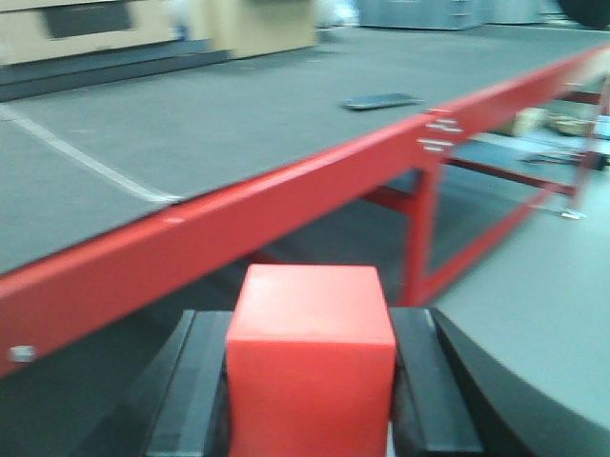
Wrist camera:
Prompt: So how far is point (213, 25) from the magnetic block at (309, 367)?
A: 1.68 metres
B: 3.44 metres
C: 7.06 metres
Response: A

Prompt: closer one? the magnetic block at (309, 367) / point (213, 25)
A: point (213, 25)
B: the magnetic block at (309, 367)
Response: B

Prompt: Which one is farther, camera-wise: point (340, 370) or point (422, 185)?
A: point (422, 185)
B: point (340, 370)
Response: A

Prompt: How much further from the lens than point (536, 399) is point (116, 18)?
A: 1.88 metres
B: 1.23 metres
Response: B

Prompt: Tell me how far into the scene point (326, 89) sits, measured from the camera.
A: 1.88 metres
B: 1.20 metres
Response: B

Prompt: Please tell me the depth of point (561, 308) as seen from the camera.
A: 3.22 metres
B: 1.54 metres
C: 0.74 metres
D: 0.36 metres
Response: B

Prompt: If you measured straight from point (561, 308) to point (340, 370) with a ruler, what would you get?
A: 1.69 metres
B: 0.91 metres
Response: A

